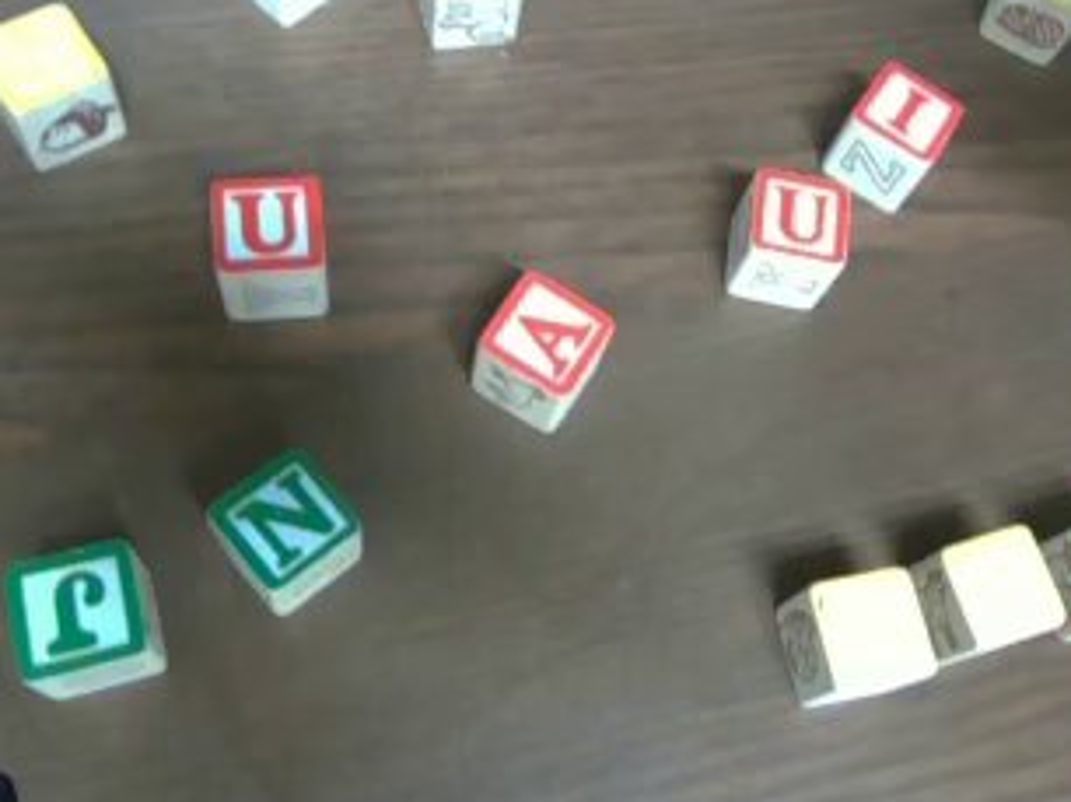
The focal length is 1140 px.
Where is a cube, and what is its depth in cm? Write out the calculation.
Position in the image: (82, 597)
Endpoints: (66, 554), (99, 687)
Size in the image = √((99 − 66)² + (687 − 554)²) = 137 px
Physical size ≈ 3.3 cm
Depth = focal length × physical size / size in the image = 1140 × 3.3 / 137 = 27.5 cm
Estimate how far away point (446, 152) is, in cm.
36.9
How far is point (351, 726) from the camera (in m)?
0.301
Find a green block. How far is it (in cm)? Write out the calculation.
Position in the image: (285, 520)
Endpoints: (238, 568), (339, 492)
Size in the image = √((339 − 238)² + (568 − 492)²) = 126 px
Physical size ≈ 3.1 cm
Depth = focal length × physical size / size in the image = 1140 × 3.1 / 126 = 28.0 cm
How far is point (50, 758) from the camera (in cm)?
28.6
